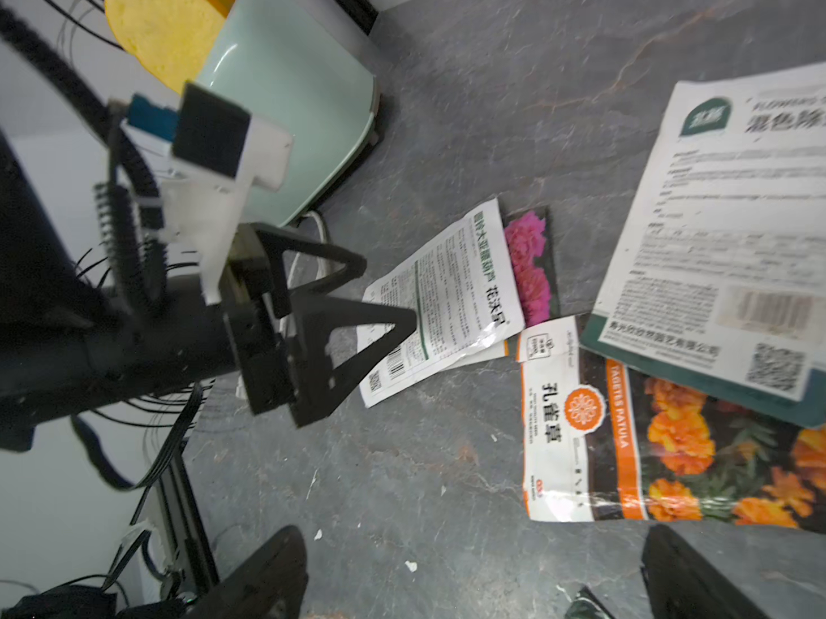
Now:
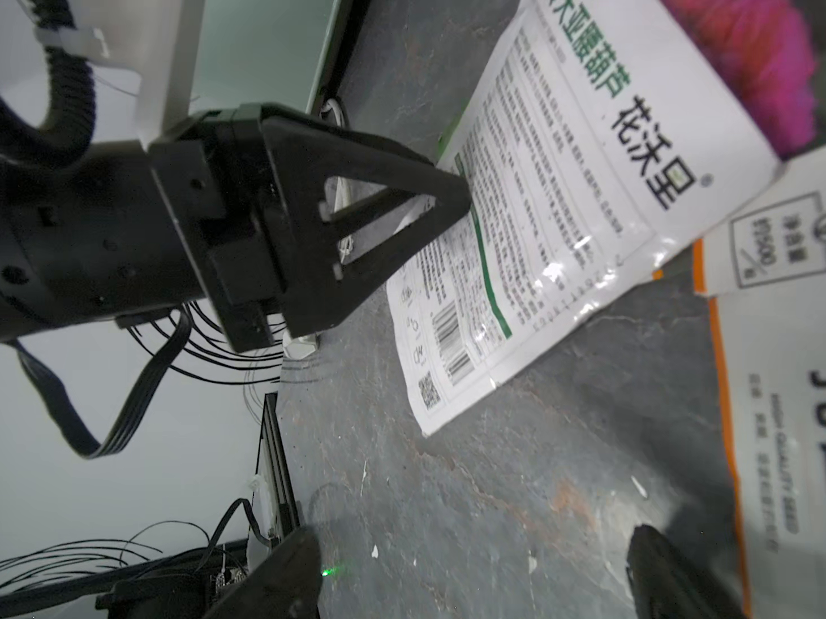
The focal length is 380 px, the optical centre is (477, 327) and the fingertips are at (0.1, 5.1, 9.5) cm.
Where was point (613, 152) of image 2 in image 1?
[484, 301]
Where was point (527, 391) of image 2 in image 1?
[448, 405]
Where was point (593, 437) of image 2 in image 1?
[477, 421]
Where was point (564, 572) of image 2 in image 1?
[459, 487]
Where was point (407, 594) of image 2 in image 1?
[349, 550]
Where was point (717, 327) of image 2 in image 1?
[523, 373]
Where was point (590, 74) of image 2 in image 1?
[483, 268]
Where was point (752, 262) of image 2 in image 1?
[532, 352]
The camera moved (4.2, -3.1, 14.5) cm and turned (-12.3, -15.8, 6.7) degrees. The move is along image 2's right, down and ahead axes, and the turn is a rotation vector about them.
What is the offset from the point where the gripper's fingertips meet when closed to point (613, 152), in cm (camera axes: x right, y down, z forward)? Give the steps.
Same point in image 1: (484, 301)
Lens distortion: small, but non-square pixels can throw off triangulation
Depth by eye ≈ 10.7 cm
Right of the camera ≈ 3.8 cm
Down from the camera ≈ -4.6 cm
Offset = (right, down, depth) − fingertips = (3.8, -4.6, 10.7) − (0.1, 5.1, 9.5) = (3.7, -9.7, 1.2) cm
Between the fingers? no
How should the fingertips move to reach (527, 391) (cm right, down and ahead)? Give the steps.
Same point in image 1: (448, 405)
Lens distortion: small, but non-square pixels can throw off triangulation
Depth by eye ≈ 13.5 cm
Right of the camera ≈ 1.8 cm
Down from the camera ≈ 2.1 cm
Offset = (right, down, depth) − fingertips = (1.8, 2.1, 13.5) − (0.1, 5.1, 9.5) = (1.7, -3.0, 4.0) cm
Between the fingers? no
